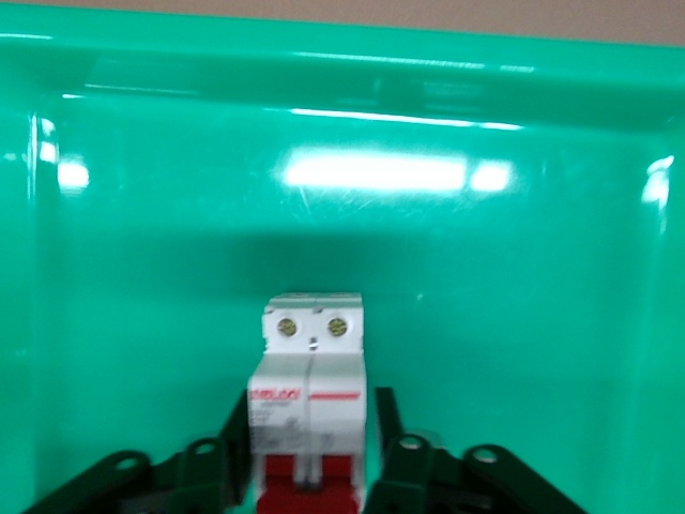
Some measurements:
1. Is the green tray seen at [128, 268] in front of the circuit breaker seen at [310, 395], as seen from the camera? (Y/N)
N
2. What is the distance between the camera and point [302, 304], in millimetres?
153 millimetres
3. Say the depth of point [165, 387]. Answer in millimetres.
196 millimetres
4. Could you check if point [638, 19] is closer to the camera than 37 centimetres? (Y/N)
Y
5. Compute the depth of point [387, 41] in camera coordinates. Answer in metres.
0.15 metres
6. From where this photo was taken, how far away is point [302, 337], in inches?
6 inches
